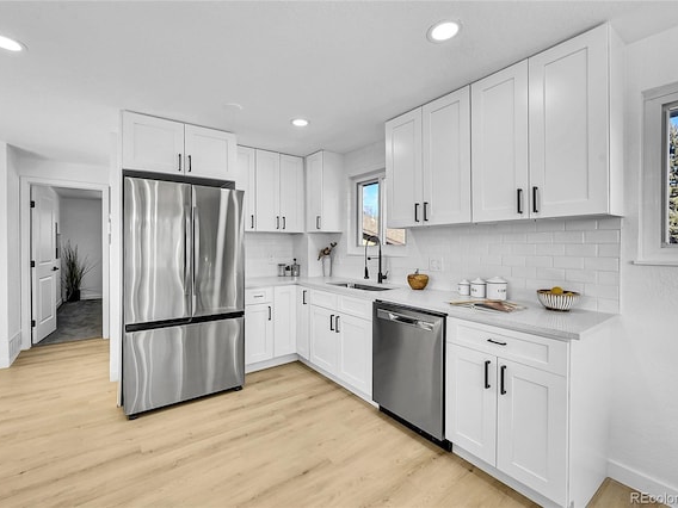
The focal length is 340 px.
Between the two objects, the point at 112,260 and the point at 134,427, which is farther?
the point at 112,260

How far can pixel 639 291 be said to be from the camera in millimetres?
1929

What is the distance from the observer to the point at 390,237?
11.8 ft

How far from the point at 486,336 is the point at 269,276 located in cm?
289

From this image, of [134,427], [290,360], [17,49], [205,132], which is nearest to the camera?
[17,49]

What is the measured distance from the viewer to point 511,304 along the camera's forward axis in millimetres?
2218

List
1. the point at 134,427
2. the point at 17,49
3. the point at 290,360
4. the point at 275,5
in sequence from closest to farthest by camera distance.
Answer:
the point at 275,5 → the point at 17,49 → the point at 134,427 → the point at 290,360

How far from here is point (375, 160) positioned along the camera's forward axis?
371 cm

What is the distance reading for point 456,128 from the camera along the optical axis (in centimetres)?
243

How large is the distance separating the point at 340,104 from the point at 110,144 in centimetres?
249

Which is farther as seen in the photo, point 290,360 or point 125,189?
point 290,360

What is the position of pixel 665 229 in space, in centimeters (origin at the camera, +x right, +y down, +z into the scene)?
(173, -13, 188)

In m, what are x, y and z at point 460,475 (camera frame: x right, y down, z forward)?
(0.70, 1.29, 2.01)

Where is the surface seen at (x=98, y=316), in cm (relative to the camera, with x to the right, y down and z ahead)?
(-435, 113, 597)

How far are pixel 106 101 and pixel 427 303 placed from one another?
280 cm

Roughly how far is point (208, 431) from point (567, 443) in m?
2.20

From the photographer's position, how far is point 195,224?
2799 millimetres

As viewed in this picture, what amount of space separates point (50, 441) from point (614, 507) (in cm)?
340

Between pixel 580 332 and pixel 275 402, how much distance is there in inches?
89.6

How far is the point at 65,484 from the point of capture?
1851mm

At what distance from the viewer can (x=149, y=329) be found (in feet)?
8.67

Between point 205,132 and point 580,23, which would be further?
point 205,132

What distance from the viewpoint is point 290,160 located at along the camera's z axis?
4.07m
